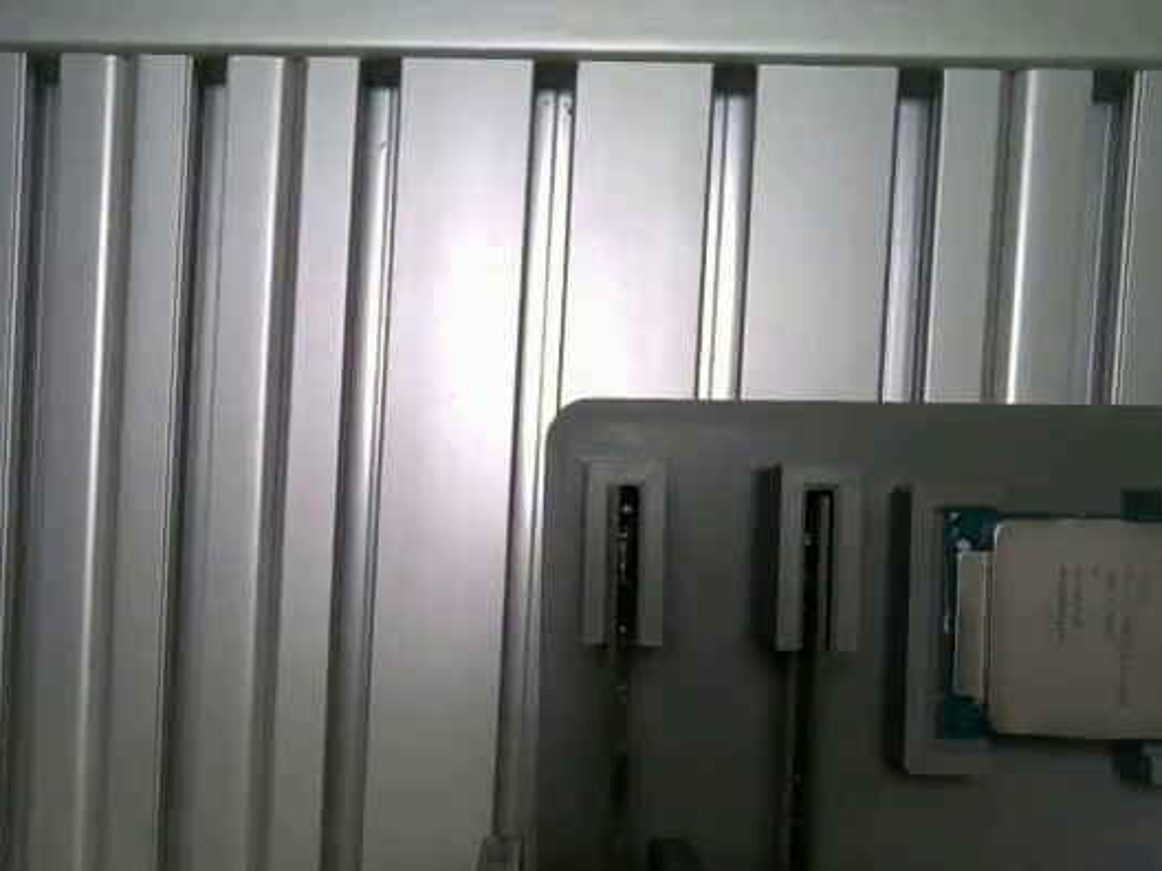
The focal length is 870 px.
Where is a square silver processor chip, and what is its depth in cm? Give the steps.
Position in the image: (1070, 627)
Endpoints: (1088, 740), (1096, 520)
Span in the image = sqrt((1096 - 1088)^2 + (740 - 520)^2) = 220 px
True span: about 4.3 cm
Distance from the camera = focal length * true span / span in the image = 870 * 4.3 / 220 = 17.0 cm
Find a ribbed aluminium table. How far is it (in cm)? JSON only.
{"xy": [258, 550], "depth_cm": 19.4}
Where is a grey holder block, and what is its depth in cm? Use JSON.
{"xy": [780, 583], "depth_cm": 16.4}
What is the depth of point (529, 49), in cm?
19.1
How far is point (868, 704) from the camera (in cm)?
18.0
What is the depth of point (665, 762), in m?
0.183
